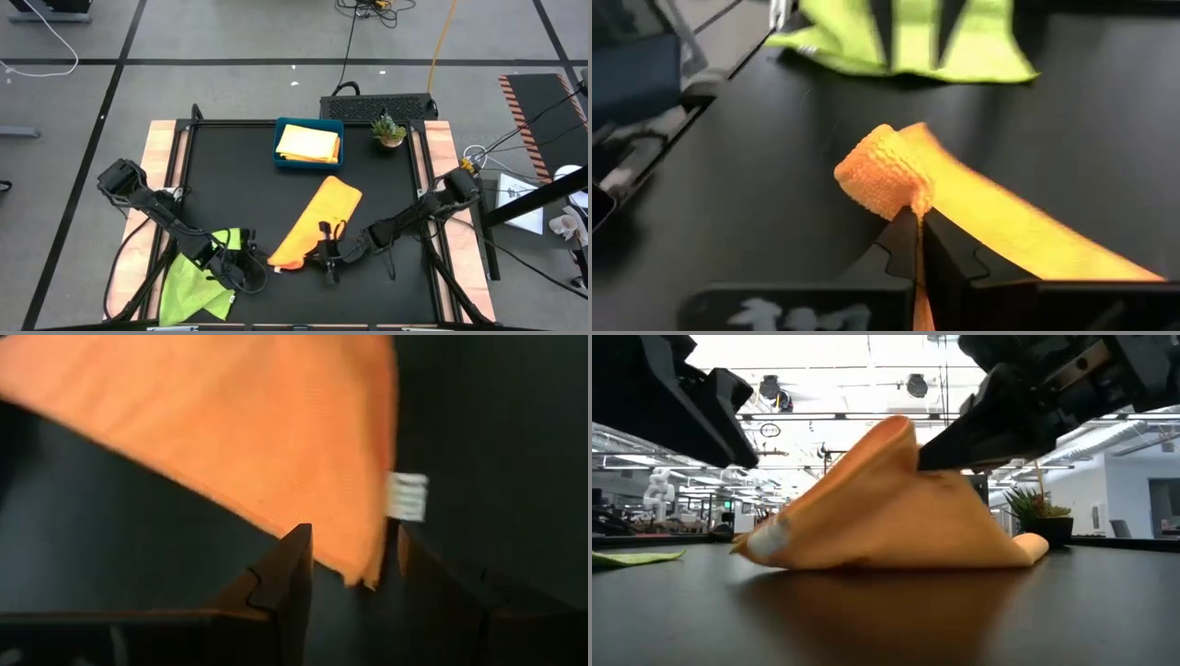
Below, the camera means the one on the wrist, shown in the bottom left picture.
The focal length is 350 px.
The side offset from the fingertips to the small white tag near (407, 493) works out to 1.4 inches to the right.
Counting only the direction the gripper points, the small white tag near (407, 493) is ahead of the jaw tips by 3.1 inches.
